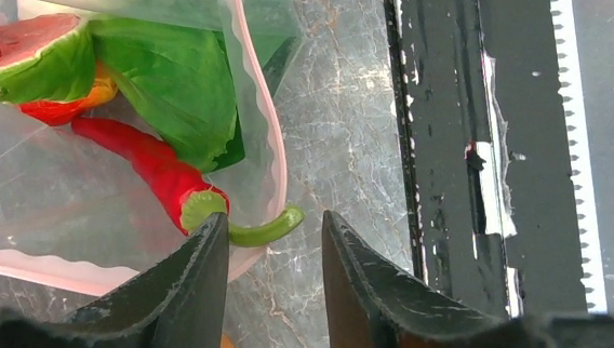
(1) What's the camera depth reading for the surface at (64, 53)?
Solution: Around 9.1 in.
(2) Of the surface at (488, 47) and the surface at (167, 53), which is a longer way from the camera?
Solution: The surface at (488, 47).
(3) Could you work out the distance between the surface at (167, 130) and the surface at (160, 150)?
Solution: Around 0.5 in.
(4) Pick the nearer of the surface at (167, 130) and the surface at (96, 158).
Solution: The surface at (167, 130).
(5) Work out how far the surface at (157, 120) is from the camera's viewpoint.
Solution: Around 10.3 in.
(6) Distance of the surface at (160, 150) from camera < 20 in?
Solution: Yes.
